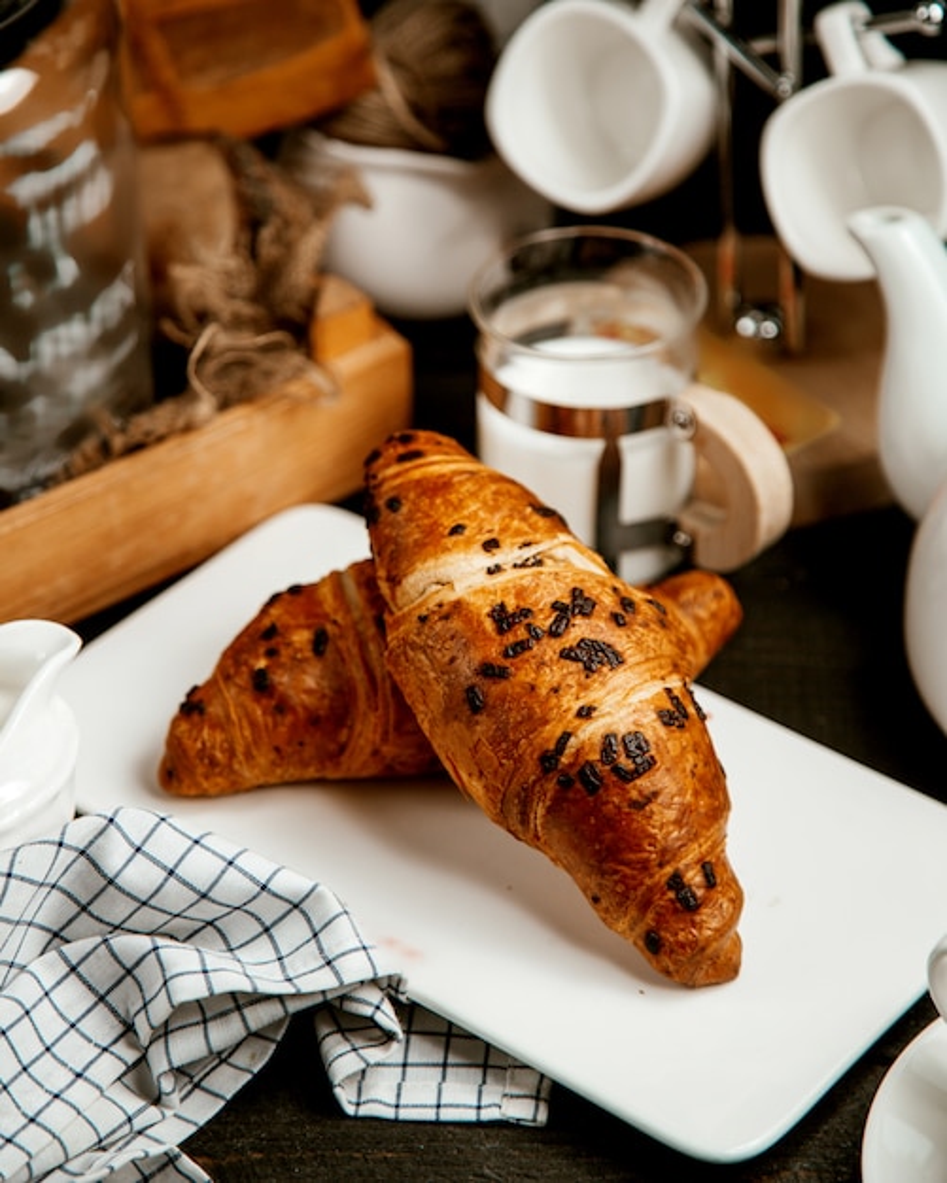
How far does the baked croissant at (329, 692) sit from pixel (356, 724)? Tell me briefly.
Answer:
1.2 cm or so.
Which is closer: the chocolate chip croissant at (560, 696), the mug handle at (734, 482)? Answer in a sentence.
Answer:
The chocolate chip croissant is nearer.
What distance separates pixel (356, 724) from the camera? Tell me briefly.
Answer:
Roughly 69.1 cm from the viewpoint.
I'd like the distance from the camera to the white bowl at (414, 220). Tell me briefly.
Answer:
Roughly 87.0 cm from the viewpoint.
